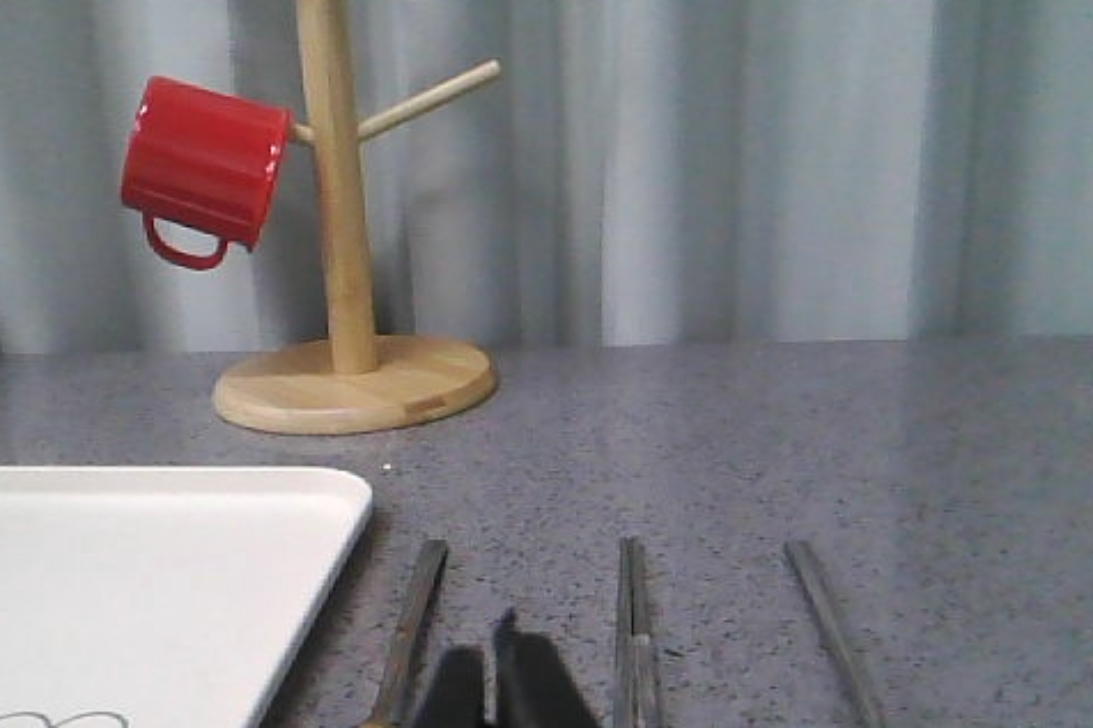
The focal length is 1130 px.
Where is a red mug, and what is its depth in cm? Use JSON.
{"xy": [200, 166], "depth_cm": 51.9}
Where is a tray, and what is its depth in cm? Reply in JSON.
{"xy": [17, 667], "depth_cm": 34.8}
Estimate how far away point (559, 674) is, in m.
0.10
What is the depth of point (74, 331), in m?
0.72
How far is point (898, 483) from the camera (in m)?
0.45
